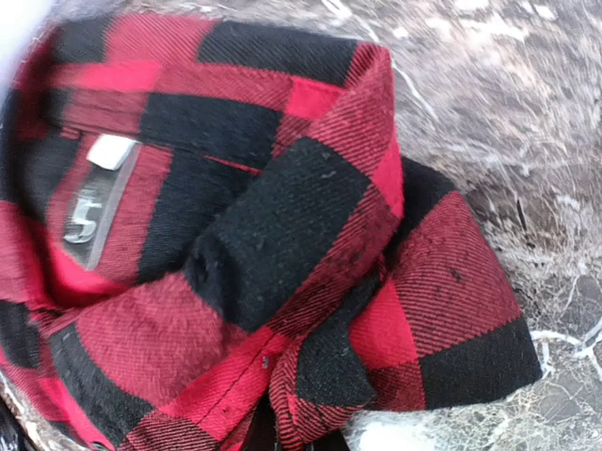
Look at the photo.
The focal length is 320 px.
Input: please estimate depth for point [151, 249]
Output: 0.14 m from the camera.
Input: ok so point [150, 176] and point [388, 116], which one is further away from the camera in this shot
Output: Farther: point [150, 176]
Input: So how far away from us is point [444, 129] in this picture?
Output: 0.15 m.
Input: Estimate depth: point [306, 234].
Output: Roughly 0.10 m.
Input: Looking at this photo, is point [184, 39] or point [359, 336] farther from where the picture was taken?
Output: Point [184, 39], by depth.
